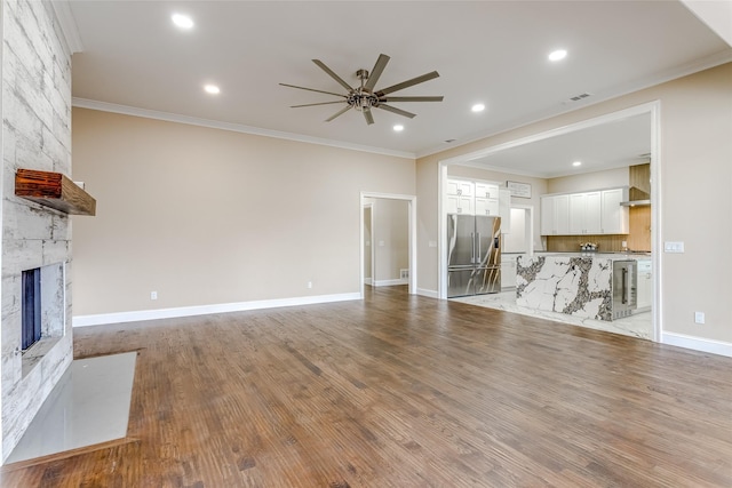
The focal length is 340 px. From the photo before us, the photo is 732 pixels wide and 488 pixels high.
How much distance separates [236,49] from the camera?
3.44 metres

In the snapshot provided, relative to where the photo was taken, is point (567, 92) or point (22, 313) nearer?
point (22, 313)

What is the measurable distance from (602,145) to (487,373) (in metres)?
5.65

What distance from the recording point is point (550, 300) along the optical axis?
225 inches

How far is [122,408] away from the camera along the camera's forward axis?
8.00 ft

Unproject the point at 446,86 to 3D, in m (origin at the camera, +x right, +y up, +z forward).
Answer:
(1.00, 1.96, 4.23)

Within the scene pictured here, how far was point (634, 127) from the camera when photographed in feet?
17.8

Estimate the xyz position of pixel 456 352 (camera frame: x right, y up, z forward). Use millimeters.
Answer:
(974, -1164, 3641)

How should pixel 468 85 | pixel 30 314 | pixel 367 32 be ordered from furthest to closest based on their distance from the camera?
pixel 468 85
pixel 367 32
pixel 30 314

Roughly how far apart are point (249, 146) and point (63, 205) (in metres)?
3.55

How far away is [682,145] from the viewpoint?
3.76m

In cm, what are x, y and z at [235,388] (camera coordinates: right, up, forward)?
(-107, -118, 278)

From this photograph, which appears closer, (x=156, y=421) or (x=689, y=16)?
(x=156, y=421)

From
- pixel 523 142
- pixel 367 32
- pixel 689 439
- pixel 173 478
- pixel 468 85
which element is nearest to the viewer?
pixel 173 478

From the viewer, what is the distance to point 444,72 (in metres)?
3.89

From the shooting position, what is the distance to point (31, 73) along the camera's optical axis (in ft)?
7.54

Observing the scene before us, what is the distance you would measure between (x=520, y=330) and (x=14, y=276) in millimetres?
4950

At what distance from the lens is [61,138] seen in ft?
9.82

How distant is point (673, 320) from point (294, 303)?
17.6ft

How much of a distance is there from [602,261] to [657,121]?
6.66ft

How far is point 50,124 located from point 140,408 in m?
2.33

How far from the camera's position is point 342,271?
22.3 feet

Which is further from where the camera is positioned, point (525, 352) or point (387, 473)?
point (525, 352)
